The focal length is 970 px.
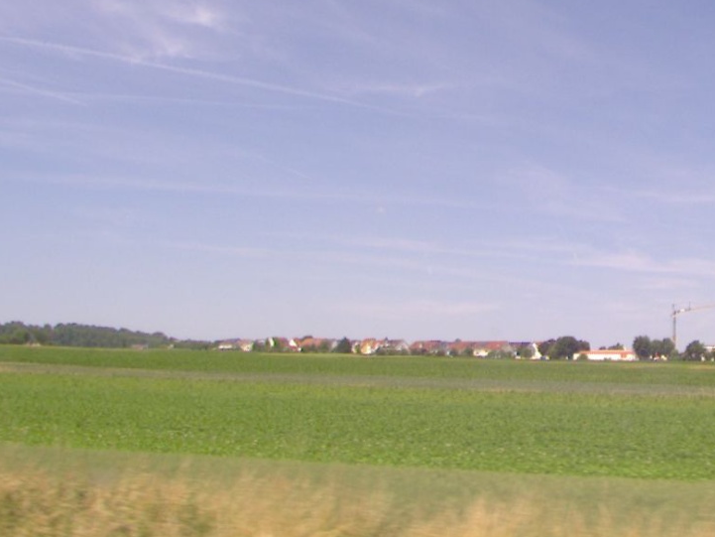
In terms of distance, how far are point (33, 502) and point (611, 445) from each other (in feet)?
74.9

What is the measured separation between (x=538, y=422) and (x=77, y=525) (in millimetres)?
35478

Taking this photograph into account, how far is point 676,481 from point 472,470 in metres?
4.62

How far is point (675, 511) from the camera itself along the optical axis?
13.4m

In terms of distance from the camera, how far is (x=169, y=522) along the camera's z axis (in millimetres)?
8966

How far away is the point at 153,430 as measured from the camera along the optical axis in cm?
3747

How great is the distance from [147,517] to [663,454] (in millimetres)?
21800

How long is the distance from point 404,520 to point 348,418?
31.3 metres

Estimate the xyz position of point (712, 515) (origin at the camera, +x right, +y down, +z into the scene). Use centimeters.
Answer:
(496, 335, 1294)

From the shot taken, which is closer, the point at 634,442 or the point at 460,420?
the point at 634,442

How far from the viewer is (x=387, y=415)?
47.7 metres

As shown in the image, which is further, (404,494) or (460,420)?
(460,420)

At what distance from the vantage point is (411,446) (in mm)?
29516

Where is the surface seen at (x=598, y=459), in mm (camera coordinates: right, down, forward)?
(6370, 4880, 25162)

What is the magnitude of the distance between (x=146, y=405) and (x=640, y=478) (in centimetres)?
3795

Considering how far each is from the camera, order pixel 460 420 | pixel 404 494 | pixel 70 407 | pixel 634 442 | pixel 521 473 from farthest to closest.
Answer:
pixel 70 407
pixel 460 420
pixel 634 442
pixel 521 473
pixel 404 494

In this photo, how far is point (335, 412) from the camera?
48.3m

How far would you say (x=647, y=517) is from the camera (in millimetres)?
13382

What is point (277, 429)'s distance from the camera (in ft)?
126

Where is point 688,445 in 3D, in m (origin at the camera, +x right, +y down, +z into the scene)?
(10.49, 5.43, 29.59)

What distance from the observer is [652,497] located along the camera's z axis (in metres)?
15.6

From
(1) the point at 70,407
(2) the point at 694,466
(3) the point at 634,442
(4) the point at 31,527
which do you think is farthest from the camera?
(1) the point at 70,407
